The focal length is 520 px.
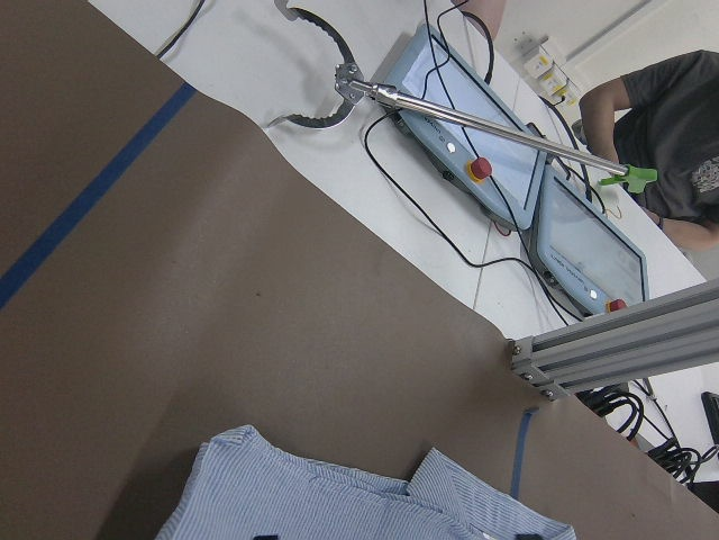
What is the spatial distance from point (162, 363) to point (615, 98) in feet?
5.169

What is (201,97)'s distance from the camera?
1.284ft

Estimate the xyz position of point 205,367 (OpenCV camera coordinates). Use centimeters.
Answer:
(-9.5, 5.7, 31.9)

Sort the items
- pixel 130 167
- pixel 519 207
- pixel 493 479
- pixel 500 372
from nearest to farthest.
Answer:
pixel 130 167 → pixel 493 479 → pixel 500 372 → pixel 519 207

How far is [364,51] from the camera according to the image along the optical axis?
2.406 feet

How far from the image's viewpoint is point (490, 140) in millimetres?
797

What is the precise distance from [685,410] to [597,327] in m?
0.661

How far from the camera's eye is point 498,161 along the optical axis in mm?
790

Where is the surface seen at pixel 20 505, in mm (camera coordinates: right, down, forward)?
(-157, 108, 241)

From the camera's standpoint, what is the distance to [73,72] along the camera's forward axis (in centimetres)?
33.5

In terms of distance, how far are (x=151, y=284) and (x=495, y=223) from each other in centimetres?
57.2

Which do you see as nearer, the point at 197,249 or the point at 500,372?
the point at 197,249

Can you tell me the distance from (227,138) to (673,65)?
4.966ft

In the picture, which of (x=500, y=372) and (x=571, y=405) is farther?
(x=571, y=405)

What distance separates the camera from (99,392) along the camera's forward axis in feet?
0.913

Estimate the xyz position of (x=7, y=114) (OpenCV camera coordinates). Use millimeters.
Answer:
(-204, -92, 300)

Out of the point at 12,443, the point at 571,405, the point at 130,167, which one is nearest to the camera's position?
the point at 12,443

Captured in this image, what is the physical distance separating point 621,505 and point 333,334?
0.375 meters

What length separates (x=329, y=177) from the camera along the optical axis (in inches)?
23.64

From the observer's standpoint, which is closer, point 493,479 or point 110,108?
point 110,108

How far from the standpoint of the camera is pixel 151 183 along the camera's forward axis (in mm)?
341

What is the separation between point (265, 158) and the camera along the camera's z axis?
40.8 centimetres

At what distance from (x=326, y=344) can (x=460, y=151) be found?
44.2cm
